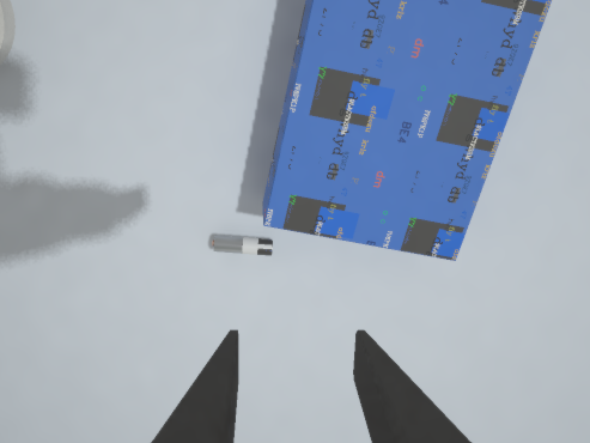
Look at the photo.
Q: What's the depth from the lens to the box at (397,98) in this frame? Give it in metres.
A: Approximately 0.339 m.
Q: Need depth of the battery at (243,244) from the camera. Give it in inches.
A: The camera is 16.3 in from the battery at (243,244).
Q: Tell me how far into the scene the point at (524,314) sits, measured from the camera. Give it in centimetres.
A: It's about 47.4 cm away.
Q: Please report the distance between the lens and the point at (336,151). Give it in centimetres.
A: Around 34.9 cm.
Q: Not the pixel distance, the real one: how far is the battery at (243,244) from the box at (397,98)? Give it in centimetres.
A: Roughly 17.1 cm.
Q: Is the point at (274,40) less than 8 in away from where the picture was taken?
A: no
